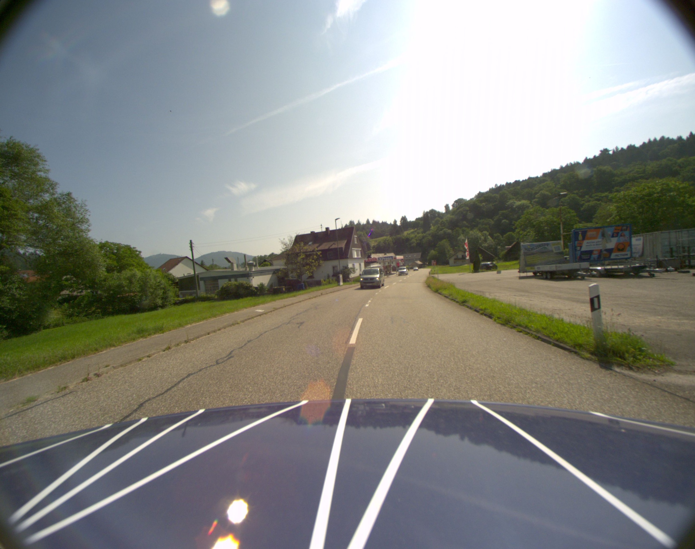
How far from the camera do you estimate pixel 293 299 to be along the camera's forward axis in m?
16.3

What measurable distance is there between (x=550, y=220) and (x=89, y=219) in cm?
9220

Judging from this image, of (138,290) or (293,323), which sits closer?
(293,323)

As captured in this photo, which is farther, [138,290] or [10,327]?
[138,290]

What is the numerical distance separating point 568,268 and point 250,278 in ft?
137

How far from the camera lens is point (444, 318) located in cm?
841

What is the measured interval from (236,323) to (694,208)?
215ft

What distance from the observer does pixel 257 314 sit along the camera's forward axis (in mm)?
10412

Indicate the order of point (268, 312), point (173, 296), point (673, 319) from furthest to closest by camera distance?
point (173, 296), point (268, 312), point (673, 319)

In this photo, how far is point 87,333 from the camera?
57.6 ft

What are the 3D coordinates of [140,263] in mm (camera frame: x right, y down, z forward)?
(-41786, -2840, 48869)

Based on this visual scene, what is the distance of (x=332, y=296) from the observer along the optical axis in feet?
58.7

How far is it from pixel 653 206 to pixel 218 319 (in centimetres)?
6401

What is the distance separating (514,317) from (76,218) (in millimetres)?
39993

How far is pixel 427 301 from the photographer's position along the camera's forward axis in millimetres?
12789

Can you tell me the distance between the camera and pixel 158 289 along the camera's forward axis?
3460 centimetres

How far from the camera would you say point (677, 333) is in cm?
531

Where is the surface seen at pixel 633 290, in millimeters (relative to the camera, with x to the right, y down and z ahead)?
(12743, 604, 10906)

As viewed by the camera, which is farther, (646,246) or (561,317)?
(646,246)

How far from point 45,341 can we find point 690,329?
97.8ft

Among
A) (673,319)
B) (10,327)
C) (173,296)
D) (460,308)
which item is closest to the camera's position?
(673,319)

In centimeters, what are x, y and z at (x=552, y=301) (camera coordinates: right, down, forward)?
(850, 101, 1019)

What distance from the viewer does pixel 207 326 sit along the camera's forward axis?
862cm
